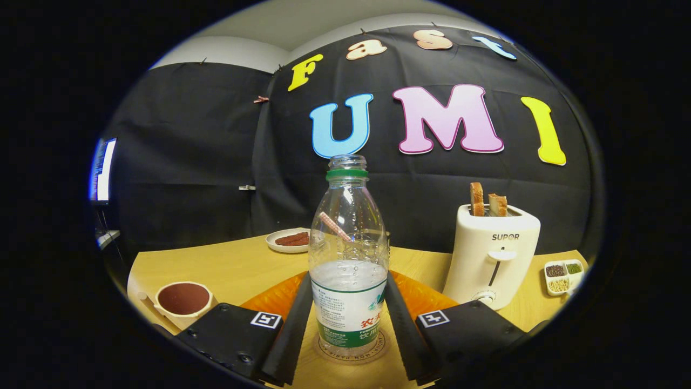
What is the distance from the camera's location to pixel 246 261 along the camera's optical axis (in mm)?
427

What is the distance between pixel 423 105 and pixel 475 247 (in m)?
0.540

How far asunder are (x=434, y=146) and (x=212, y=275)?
2.504ft

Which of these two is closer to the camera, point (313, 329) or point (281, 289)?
point (281, 289)

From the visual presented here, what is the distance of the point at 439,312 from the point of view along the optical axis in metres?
0.066

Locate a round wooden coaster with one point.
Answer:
[352,354]

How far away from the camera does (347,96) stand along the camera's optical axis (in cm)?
63.7

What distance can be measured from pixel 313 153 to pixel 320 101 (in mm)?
312

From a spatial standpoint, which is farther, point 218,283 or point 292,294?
point 218,283

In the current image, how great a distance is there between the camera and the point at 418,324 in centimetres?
6.4

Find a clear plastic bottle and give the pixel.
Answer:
(349, 254)

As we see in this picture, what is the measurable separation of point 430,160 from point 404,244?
32.6 centimetres

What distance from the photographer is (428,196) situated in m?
0.503

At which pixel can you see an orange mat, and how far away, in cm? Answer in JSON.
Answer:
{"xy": [424, 297], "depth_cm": 9.2}

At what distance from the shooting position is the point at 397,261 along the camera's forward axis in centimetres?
38.0

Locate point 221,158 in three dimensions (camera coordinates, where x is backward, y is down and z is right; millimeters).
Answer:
(-872, -310, -806)

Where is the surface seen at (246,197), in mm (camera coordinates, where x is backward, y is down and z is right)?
(-1017, -30, -668)

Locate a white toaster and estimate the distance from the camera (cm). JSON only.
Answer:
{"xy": [493, 260], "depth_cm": 14.0}

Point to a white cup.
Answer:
(183, 300)

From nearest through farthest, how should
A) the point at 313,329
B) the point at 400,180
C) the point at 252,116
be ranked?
the point at 313,329 → the point at 400,180 → the point at 252,116

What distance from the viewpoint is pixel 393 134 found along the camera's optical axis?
54.8cm

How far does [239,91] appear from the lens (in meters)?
0.859

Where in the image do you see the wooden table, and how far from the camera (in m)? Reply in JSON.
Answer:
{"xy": [226, 264], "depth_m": 0.396}
